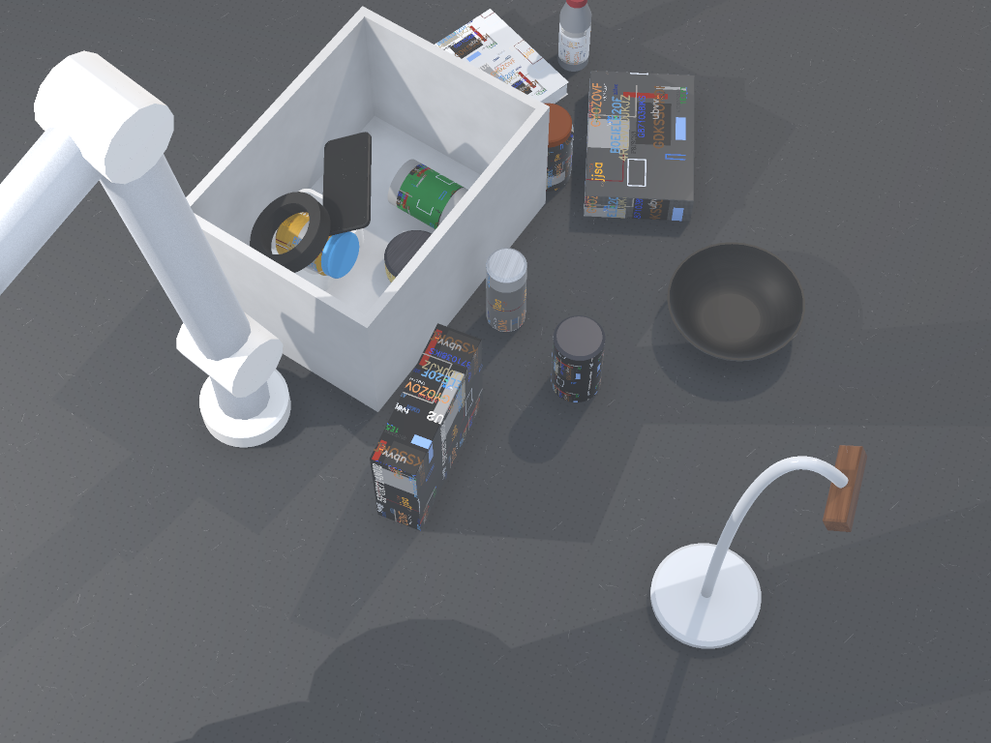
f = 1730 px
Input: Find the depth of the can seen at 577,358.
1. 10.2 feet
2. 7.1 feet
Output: 2
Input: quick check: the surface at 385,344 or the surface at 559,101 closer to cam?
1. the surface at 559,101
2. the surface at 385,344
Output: 2
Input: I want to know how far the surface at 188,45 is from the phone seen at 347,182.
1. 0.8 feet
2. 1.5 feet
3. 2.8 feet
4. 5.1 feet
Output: 2
